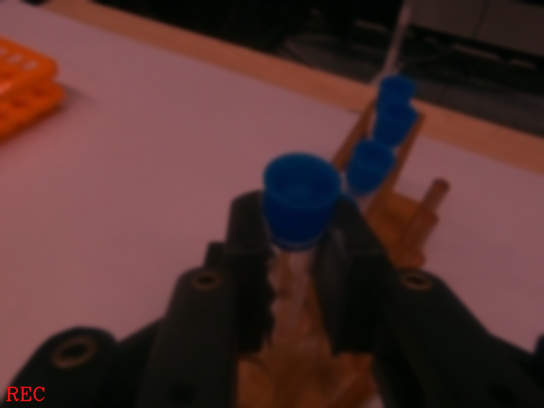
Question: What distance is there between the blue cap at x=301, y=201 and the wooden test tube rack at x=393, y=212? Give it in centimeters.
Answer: 20.2 cm

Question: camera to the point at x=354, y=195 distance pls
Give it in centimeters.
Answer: 15.1 cm

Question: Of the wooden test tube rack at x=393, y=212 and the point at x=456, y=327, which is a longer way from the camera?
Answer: the wooden test tube rack at x=393, y=212

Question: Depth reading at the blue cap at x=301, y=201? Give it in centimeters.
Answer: 8.8 cm

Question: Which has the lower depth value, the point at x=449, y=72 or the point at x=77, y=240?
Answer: the point at x=77, y=240

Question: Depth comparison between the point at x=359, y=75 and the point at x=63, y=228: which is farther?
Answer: the point at x=359, y=75

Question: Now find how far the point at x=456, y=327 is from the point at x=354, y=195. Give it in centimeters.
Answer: 9.5 cm

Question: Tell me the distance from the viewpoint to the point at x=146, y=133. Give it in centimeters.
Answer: 34.0 cm

